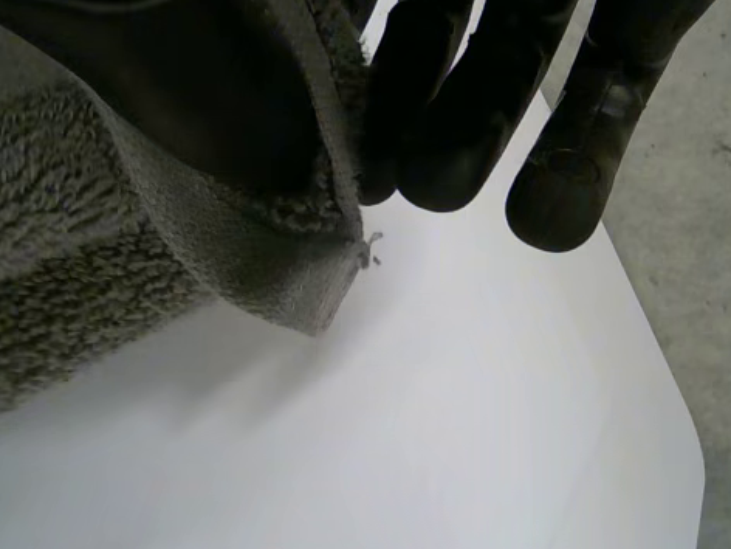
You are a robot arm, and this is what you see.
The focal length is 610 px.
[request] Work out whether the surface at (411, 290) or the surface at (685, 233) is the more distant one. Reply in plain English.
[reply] The surface at (685, 233) is further.
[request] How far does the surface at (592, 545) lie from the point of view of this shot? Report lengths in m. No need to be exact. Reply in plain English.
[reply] I'd say 0.30 m.
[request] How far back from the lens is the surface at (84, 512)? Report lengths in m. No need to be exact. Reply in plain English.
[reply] The surface at (84, 512) sits about 0.13 m away.
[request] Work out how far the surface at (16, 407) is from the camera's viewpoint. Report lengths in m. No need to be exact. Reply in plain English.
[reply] The surface at (16, 407) sits about 0.13 m away.
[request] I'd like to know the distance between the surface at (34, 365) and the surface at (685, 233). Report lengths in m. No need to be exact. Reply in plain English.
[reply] About 0.50 m apart.
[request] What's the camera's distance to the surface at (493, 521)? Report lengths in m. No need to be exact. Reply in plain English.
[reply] I'd say 0.24 m.
